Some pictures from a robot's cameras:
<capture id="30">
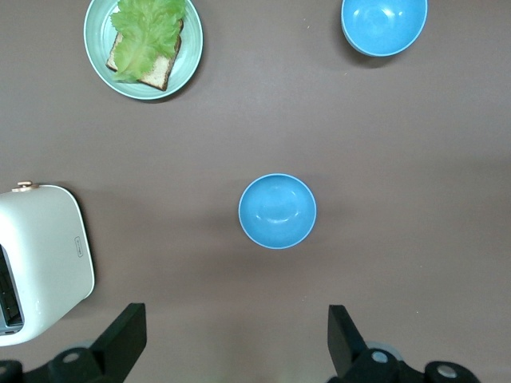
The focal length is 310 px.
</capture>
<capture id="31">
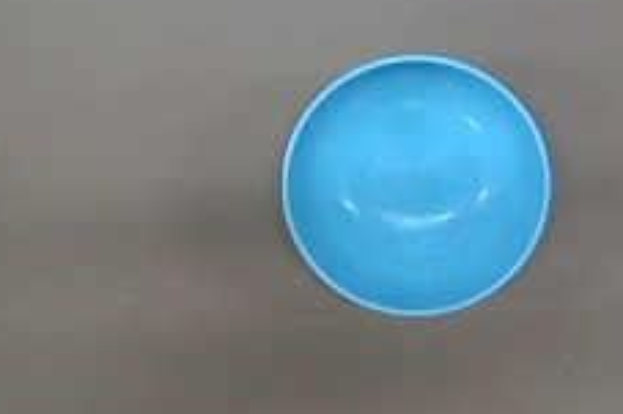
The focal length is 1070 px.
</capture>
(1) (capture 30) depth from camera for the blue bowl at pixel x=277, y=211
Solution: ~57.2 cm
